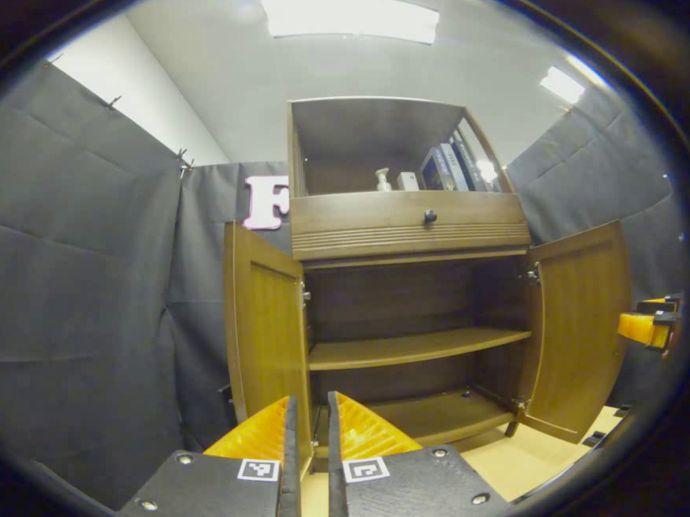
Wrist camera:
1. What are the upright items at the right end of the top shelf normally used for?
Reading
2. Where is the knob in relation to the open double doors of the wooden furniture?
The knob is on the drawer front, above the open doors.
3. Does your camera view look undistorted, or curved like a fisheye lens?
Curved, like a fisheye
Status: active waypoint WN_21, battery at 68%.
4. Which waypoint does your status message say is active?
The active waypoint is WN_21.
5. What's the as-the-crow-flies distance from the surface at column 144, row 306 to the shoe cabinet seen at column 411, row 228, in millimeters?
893 mm
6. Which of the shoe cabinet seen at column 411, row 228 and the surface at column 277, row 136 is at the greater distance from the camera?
The surface at column 277, row 136
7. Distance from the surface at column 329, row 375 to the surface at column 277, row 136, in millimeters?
2692 mm
